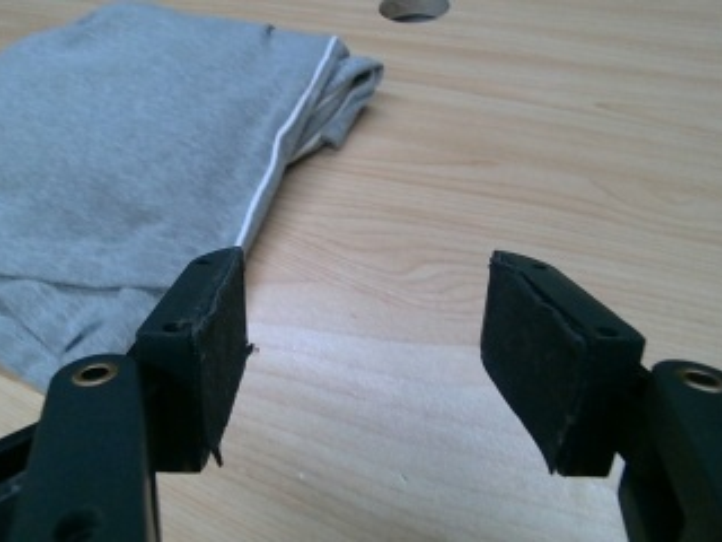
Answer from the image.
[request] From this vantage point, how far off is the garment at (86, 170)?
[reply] 20.7cm.
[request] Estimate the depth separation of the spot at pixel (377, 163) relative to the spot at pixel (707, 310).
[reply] 6.0cm.
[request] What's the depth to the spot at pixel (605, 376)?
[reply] 7.5cm.
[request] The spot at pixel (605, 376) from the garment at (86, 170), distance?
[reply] 21.3cm.
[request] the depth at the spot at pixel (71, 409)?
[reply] 6.0cm.
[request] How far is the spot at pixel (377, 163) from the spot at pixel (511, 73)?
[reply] 10.7cm.
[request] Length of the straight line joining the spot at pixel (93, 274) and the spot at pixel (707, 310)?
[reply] 24.0cm.
